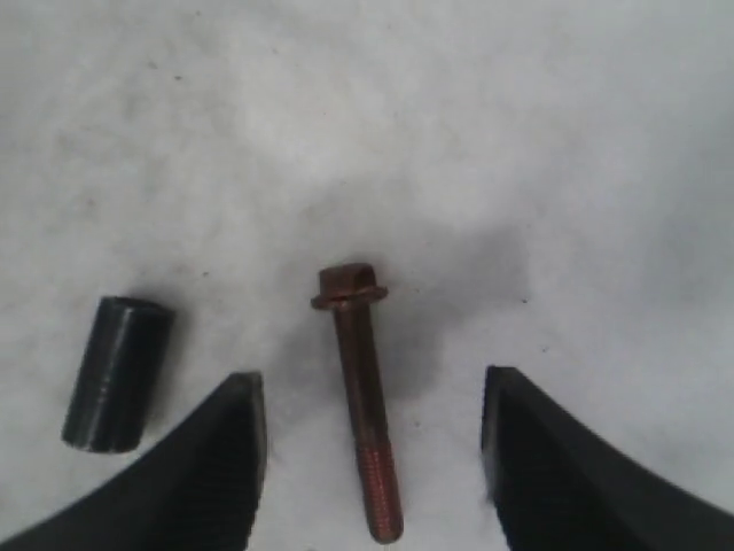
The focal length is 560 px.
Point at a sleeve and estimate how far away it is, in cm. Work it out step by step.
Position in the image: (118, 370)
Edges: (96, 453), (140, 299)
Size in the image = √((140 - 96)² + (453 - 299)²) = 160 px
Actual size ≈ 3.6 cm
Depth = focal length · actual size / size in the image = 560 · 3.6 / 160 = 12.6 cm
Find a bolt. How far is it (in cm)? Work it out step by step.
Position in the image: (358, 402)
Edges: (346, 264), (362, 494)
Size in the image = √((362 - 346)² + (494 - 264)²) = 231 px
Actual size ≈ 6.1 cm
Depth = focal length · actual size / size in the image = 560 · 6.1 / 231 = 14.8 cm
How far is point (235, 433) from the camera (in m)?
0.095
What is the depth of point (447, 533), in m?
0.160
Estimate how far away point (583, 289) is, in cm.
16.9
